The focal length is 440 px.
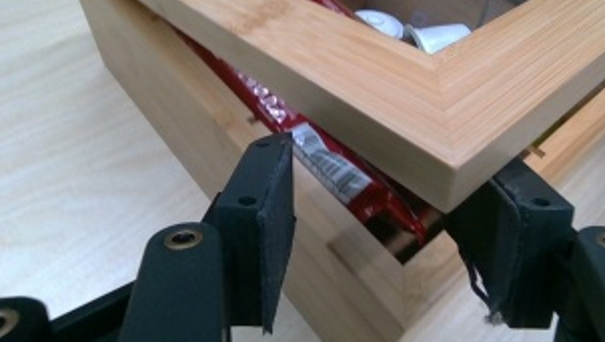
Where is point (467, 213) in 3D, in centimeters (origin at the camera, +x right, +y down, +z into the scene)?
(3.4, 0.9, 8.8)

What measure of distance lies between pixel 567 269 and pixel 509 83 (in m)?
0.036

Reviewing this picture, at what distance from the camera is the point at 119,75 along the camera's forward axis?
246 millimetres

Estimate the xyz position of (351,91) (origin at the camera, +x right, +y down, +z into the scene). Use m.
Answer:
(0.010, -0.015, 0.082)

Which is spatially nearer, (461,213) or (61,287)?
(461,213)

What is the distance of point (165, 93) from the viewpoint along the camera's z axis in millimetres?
183

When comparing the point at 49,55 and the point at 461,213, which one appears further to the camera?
the point at 49,55

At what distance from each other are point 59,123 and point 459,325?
224 millimetres

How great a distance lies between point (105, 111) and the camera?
0.811 feet

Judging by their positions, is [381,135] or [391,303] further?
[391,303]

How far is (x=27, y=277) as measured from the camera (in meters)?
0.191

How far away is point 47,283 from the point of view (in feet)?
0.623

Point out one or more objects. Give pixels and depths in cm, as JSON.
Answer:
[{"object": "framed lid", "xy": [385, 89], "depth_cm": 8.2}]

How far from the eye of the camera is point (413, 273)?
0.117 meters

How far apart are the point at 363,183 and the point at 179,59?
8.2cm

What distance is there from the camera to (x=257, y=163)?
9.0 centimetres

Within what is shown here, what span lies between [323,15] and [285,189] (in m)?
0.044

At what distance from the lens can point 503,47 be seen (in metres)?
0.091
